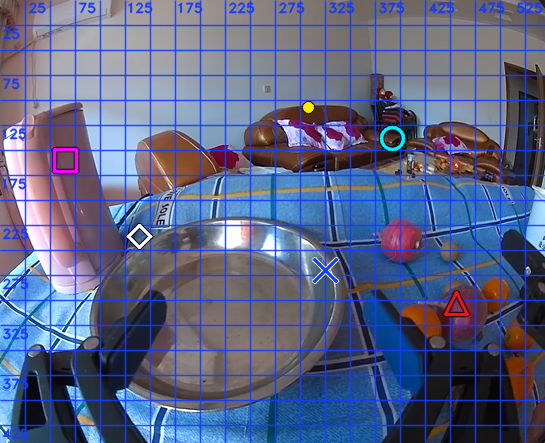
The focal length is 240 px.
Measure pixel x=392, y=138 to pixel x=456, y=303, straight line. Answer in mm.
~3425 mm
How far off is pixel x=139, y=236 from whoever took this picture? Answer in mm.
~304 mm
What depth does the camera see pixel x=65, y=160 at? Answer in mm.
~177 mm
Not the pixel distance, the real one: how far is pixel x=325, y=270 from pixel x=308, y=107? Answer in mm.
~2946 mm
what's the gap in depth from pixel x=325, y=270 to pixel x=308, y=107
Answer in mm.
~2512 mm
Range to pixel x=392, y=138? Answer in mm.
~2920 mm
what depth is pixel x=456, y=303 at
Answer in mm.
~137 mm
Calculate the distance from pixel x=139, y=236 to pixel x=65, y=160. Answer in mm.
~158 mm
